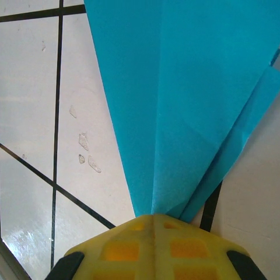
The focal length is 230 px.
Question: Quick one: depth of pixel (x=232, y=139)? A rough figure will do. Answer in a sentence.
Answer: The depth is 66 millimetres.

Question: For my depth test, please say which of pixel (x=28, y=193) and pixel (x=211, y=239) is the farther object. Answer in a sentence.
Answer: Pixel (x=28, y=193) is deeper.

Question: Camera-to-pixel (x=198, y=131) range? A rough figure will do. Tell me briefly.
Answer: Around 72 millimetres.

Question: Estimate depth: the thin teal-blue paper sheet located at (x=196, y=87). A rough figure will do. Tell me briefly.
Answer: Roughly 70 millimetres from the viewpoint.

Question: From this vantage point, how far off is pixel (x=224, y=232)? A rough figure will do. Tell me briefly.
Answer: About 74 millimetres.

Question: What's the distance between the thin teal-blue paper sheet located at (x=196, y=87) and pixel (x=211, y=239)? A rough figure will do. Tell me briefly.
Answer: Roughly 46 millimetres.

